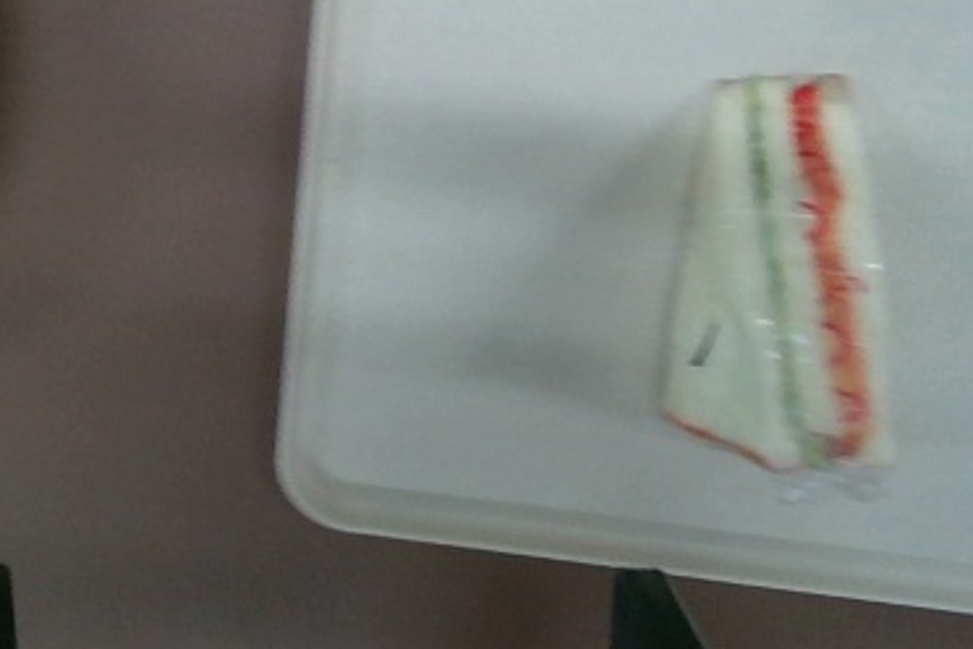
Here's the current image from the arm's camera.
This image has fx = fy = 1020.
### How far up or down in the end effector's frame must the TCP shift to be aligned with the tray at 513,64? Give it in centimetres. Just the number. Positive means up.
8.6

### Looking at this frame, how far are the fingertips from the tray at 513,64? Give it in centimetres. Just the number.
26.1

